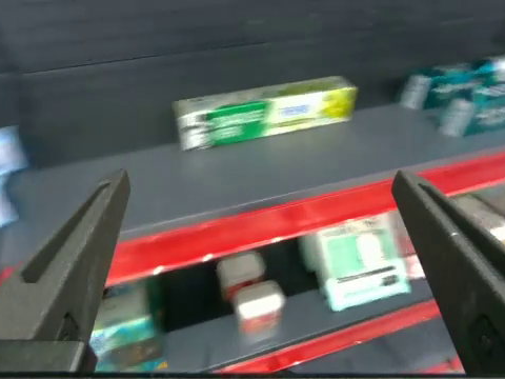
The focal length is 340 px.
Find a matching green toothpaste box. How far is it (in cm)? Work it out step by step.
Pixel: (224, 119)
Edge pixels: (178, 126), (355, 98)
Size in the image = sqrt((355 - 178)^2 + (126 - 98)^2) = 179 px
Physical size: about 23.1 cm
Depth = focal length * physical size / size in the image = 340 * 23.1 / 179 = 43.9 cm
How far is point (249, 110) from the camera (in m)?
0.41
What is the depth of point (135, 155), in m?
0.42
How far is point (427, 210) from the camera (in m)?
0.10
